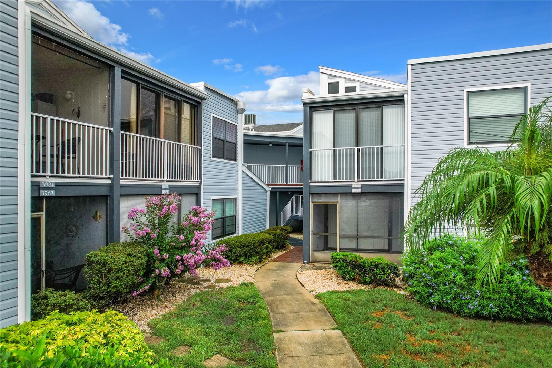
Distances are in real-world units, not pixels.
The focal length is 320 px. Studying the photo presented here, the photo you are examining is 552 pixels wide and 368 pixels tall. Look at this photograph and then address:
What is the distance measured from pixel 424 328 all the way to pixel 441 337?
361 mm

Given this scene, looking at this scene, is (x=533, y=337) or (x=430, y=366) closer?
(x=430, y=366)

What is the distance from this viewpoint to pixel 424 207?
15.7 ft

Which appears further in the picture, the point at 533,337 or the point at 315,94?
the point at 315,94

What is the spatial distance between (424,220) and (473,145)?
607 cm

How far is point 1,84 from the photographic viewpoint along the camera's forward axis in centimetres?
521

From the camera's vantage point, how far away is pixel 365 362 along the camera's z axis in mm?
4770

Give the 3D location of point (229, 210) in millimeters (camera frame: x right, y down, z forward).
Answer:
(-1917, 1113, 13430)

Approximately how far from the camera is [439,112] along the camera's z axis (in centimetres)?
968

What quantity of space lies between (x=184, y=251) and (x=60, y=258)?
2540 mm

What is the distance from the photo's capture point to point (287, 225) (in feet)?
64.5

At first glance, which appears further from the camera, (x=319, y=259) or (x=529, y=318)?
(x=319, y=259)

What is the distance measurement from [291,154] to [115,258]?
16.9 m

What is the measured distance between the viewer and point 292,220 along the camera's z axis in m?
19.3

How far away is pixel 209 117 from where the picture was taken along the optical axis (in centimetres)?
1202

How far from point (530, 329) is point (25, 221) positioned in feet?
29.7

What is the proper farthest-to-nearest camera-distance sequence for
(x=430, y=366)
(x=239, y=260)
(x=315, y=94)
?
(x=315, y=94) → (x=239, y=260) → (x=430, y=366)

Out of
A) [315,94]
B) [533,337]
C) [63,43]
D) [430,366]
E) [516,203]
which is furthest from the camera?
[315,94]

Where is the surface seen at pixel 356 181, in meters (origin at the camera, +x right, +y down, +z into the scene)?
(2.76, -0.10, 11.09)

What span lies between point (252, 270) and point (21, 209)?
6.71 m

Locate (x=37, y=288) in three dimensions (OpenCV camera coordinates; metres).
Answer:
(-4.64, 2.03, 6.27)

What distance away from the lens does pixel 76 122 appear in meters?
7.00

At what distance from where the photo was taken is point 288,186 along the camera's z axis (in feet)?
65.3
